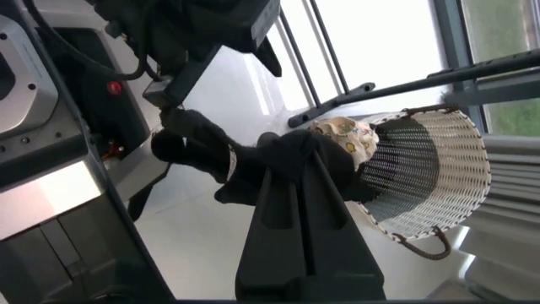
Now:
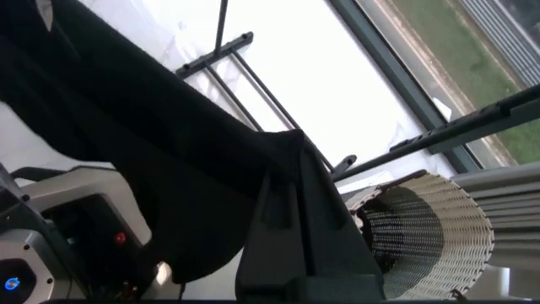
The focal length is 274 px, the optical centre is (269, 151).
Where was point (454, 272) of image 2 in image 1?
[437, 213]
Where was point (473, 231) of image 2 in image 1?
[470, 183]
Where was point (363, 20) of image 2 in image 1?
out of view
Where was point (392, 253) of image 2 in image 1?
[379, 187]
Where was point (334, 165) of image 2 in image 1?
[350, 88]
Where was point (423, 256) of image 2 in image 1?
[410, 195]
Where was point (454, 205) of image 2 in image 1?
[462, 154]
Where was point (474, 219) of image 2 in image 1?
[476, 172]
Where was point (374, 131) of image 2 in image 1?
[400, 65]
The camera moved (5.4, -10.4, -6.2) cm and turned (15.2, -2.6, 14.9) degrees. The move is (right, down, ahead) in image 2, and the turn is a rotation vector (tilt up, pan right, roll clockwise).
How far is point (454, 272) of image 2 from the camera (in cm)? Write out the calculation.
In image 1: (437, 213)
Lens distortion: small
Corrected for the turn = (437, 213) rotated by (-15.2, 2.6, -14.9) degrees = (491, 244)
Shift in x = 491 − 454 = 37 px
Pixels from centre = 491 − 269 = 222 px
Depth = (focal length × move right − pixels from centre × move ahead) ÷ shift = (274 × 5.4 − 222 × (-6.2)) ÷ 37 = (1479.6 − (-1376.4)) ÷ 37 = 2856 ÷ 37 = 77.2 cm
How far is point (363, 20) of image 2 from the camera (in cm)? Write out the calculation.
In image 1: out of view, so can't triangulate
Depth ≈ 142.0 cm
